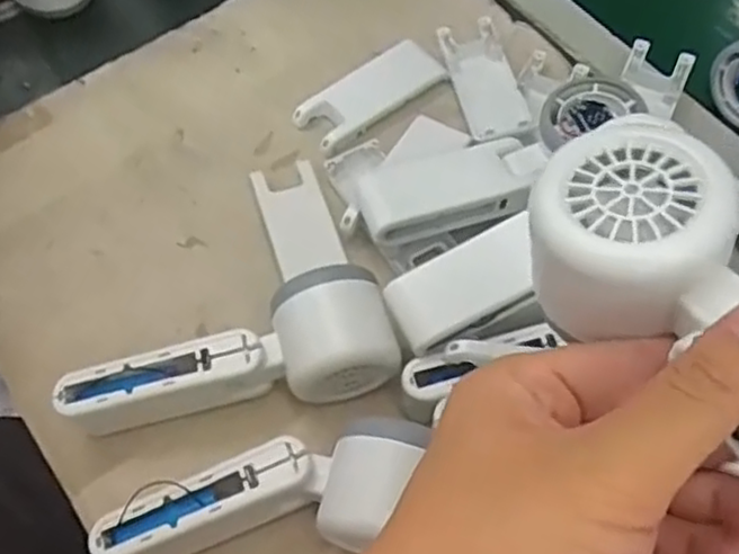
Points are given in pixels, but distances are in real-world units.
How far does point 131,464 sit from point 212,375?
0.233ft

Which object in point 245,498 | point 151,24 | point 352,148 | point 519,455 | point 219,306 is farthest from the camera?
point 151,24

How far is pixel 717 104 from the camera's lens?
1.620 feet

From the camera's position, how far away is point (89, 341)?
1.400 feet

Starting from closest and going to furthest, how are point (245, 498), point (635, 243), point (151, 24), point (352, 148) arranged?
point (635, 243) → point (245, 498) → point (352, 148) → point (151, 24)

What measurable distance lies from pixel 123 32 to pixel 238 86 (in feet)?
0.39

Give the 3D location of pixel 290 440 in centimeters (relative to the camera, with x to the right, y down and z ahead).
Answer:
(-3.7, 7.6, 35.3)

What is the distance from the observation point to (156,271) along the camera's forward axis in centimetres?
44.4

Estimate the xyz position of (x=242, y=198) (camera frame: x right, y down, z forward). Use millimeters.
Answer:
(-77, -48, 462)

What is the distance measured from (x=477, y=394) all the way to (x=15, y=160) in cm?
38.9

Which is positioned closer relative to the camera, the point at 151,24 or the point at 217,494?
the point at 217,494

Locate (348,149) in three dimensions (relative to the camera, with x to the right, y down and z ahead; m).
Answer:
(-0.013, -0.080, 0.477)

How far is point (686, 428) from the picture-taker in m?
0.17

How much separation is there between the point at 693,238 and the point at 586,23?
36.5cm

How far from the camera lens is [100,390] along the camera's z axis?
1.229ft

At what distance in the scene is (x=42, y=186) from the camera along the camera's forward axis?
47.5cm

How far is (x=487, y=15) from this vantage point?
524mm

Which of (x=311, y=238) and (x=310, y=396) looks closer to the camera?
(x=310, y=396)

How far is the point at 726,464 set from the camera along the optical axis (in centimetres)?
22.0

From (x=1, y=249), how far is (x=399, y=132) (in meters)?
0.25

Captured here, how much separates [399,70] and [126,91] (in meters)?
0.18

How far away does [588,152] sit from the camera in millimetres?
229

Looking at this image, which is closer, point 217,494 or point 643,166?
point 643,166
